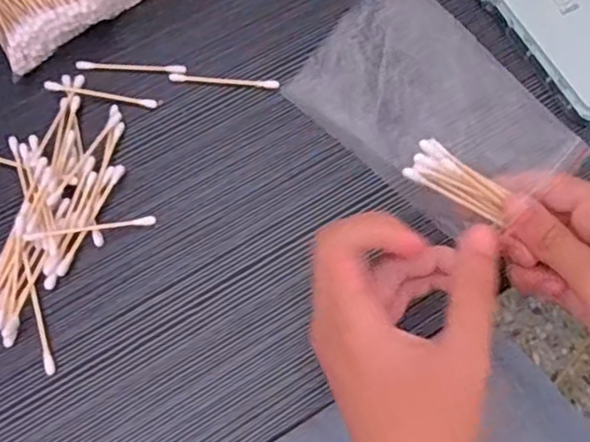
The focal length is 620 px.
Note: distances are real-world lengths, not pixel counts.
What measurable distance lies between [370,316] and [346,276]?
0.019m

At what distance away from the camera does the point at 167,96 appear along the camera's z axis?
38.4 centimetres

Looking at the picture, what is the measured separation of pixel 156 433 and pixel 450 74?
0.763 feet

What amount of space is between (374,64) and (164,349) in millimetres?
188

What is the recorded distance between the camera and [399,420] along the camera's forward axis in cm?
24.4

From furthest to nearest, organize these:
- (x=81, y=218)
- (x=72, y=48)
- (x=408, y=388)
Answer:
1. (x=72, y=48)
2. (x=81, y=218)
3. (x=408, y=388)

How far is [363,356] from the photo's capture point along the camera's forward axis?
0.246 meters

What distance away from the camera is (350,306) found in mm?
252

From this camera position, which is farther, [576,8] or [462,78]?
[576,8]

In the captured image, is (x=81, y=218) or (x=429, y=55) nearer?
(x=429, y=55)

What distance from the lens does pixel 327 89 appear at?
28.6 centimetres

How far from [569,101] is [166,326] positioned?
10.55 inches

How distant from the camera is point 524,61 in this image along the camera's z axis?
0.380 metres

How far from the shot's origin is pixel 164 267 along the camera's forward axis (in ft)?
1.167

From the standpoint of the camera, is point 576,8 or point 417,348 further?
point 576,8

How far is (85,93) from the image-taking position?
384mm

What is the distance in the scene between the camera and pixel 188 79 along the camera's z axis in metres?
0.387

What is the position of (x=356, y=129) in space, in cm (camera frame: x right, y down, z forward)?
(2.9, -4.3, 29.0)

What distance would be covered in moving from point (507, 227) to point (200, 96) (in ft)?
0.659

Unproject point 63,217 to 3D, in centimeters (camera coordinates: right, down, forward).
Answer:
(-13.0, -0.3, 35.8)

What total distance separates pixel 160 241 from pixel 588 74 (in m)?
0.273

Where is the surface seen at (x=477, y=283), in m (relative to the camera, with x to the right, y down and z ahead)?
(0.076, 0.025, 0.256)

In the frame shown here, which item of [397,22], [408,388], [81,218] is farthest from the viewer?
[81,218]
